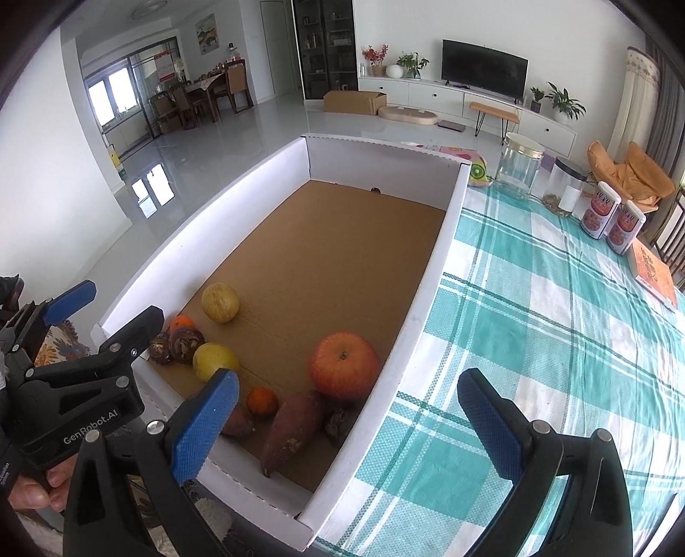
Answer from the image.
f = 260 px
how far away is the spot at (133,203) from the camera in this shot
It's 1.720 m away.
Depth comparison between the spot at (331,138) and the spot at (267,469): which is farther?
My answer is the spot at (331,138).
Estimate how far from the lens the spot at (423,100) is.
I'd estimate 2.045 m.
